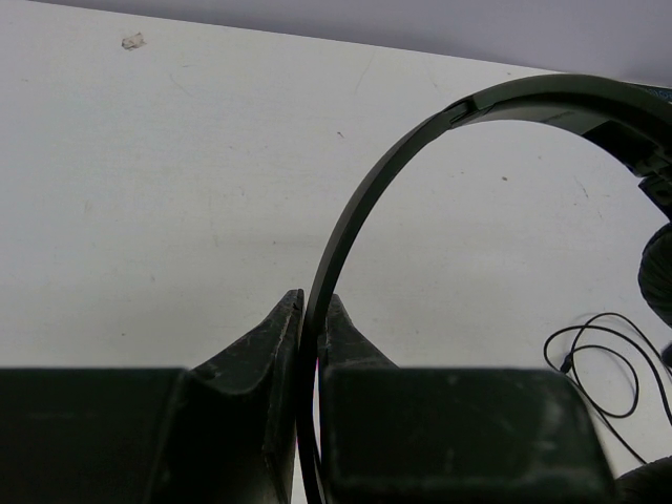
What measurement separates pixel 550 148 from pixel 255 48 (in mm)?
404

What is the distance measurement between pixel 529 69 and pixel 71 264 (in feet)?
2.140

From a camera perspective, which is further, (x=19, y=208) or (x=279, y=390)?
(x=19, y=208)

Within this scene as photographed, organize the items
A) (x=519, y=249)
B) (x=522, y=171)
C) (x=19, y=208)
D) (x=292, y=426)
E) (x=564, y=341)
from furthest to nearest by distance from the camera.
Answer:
1. (x=522, y=171)
2. (x=519, y=249)
3. (x=564, y=341)
4. (x=19, y=208)
5. (x=292, y=426)

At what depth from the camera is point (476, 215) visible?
462 mm

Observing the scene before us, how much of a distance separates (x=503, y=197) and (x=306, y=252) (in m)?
0.250

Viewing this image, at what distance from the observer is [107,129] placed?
1.372ft

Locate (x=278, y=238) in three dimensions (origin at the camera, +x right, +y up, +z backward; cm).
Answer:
(-4.8, 1.7, -39.9)

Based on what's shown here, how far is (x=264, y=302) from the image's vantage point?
367 millimetres

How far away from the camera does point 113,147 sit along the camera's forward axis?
0.410 metres

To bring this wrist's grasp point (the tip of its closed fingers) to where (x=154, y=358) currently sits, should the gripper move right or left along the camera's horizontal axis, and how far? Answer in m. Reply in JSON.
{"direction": "left", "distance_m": 0.133}

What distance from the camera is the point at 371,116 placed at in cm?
50.0

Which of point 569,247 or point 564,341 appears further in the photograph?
point 569,247

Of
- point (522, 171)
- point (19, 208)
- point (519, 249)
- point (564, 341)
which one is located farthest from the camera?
point (522, 171)

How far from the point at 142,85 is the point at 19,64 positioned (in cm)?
12.5

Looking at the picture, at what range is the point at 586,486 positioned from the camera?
29 millimetres

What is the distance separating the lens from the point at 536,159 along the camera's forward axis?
524mm

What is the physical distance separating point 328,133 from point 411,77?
166mm

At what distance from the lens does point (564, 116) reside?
117mm

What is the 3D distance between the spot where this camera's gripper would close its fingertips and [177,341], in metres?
0.228

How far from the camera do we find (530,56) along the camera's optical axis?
60.8cm

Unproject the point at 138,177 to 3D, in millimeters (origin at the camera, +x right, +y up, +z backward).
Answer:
(-185, 76, -400)

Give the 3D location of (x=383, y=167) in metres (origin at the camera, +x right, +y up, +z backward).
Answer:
(0.014, 0.022, -0.104)

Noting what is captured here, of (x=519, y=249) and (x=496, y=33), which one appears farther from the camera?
(x=496, y=33)

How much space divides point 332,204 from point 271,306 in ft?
0.423

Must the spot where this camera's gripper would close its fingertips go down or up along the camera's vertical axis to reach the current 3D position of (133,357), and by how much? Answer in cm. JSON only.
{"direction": "down", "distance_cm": 6.4}

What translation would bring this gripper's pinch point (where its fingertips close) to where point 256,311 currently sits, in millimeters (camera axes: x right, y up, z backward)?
(-57, -32, -213)
